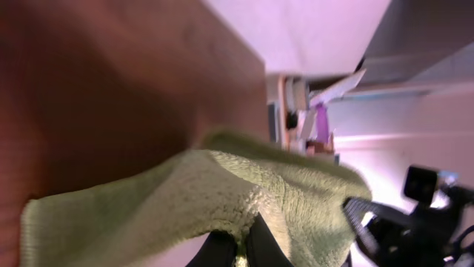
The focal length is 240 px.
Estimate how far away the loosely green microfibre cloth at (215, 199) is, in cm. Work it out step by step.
Actual size ≈ 26.7 cm
Endpoints: (40, 199), (344, 199)
Size in the image = 344 - 40 = 304 px
Distance from the camera = focal length × actual size / size in the image = 240 × 26.7 / 304 = 21.1 cm
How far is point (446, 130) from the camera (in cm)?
264.6
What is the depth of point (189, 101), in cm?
37.4
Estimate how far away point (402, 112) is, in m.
2.724
